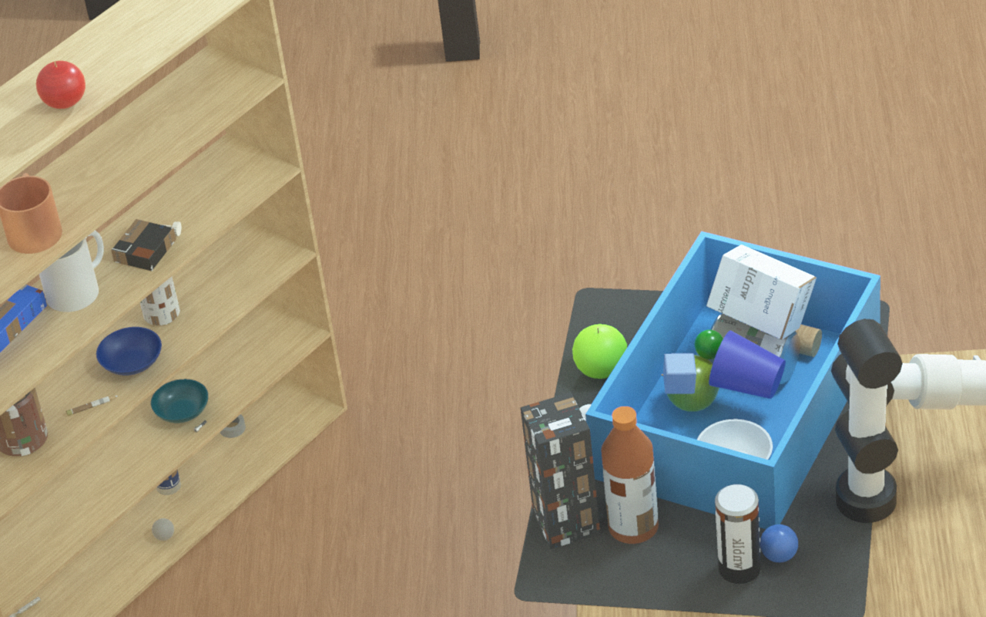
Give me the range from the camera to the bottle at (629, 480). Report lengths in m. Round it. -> 3.3
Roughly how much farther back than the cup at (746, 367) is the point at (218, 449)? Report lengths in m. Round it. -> 1.4
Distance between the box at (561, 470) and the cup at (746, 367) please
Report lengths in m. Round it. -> 0.3
